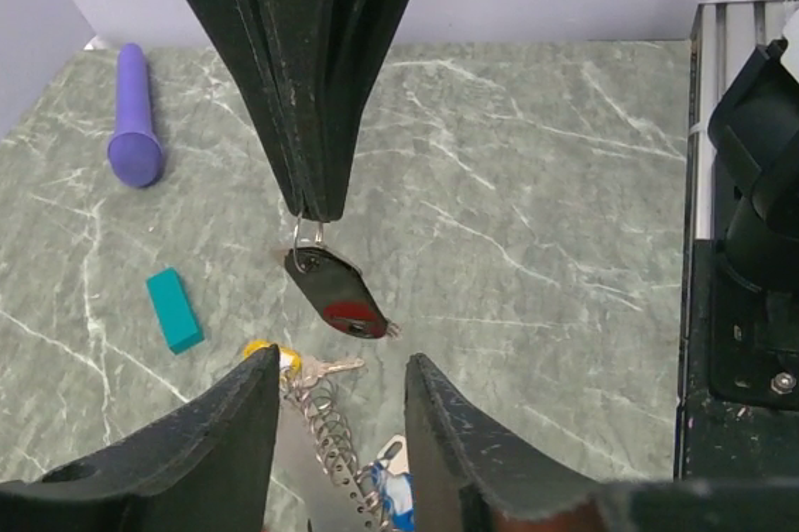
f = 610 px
1. Is `depth(the teal block at x=167, y=291) - depth(the tiny dark key at x=325, y=274)` negative or positive?
Positive.
2. Moving straight at a fixed speed, which of the teal block at x=167, y=291 or the tiny dark key at x=325, y=274 would take the camera more seconds to touch?
The teal block.
3. From the camera's perspective, if the gripper moves sideways to knock the teal block at x=167, y=291 aside, is the gripper side farthest from the teal block at x=167, y=291 its left or right?
Right.
4. If the teal block at x=167, y=291 were pushed directly away from the tiny dark key at x=325, y=274, would it move to the right or left in the image?
Left.
